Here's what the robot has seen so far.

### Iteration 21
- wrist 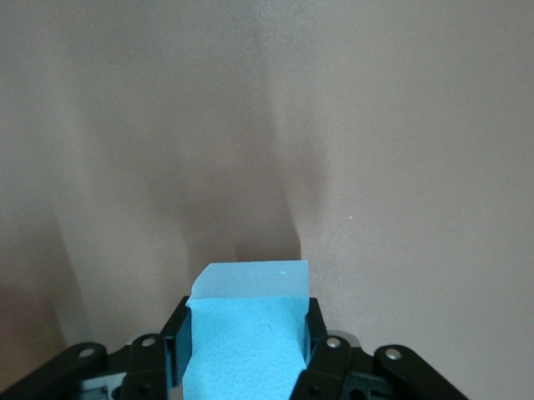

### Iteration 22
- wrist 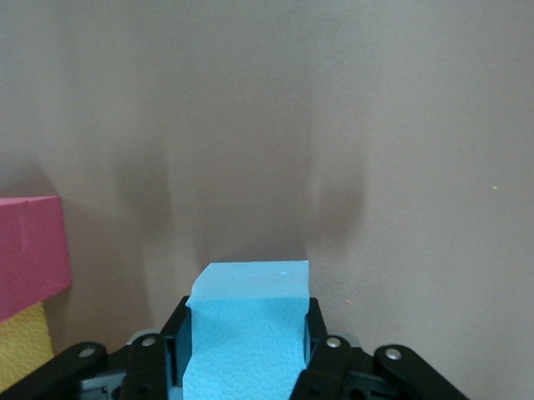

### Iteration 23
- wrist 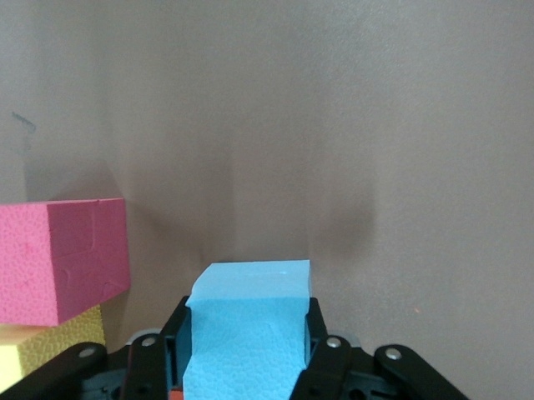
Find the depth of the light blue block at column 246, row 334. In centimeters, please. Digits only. 14.1
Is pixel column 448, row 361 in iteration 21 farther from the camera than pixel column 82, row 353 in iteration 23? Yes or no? Yes
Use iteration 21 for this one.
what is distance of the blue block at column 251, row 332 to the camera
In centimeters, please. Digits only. 14.1
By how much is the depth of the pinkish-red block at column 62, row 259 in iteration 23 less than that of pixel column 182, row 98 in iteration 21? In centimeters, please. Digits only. 3.2
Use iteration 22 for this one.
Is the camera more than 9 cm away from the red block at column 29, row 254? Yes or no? Yes
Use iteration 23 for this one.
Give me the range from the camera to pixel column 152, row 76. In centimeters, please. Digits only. 19.8
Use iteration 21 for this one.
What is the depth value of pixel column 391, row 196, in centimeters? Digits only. 20.1
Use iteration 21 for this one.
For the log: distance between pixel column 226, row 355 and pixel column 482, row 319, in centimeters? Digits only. 18.1
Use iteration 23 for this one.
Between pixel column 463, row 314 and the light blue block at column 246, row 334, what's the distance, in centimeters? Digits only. 12.6
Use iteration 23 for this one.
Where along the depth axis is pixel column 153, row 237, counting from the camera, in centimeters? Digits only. 20.7
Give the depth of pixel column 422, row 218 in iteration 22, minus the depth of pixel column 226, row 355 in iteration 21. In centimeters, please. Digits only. 4.0
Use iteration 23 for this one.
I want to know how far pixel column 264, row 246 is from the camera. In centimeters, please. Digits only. 19.6
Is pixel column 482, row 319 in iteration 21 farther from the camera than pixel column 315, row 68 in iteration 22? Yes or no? Yes
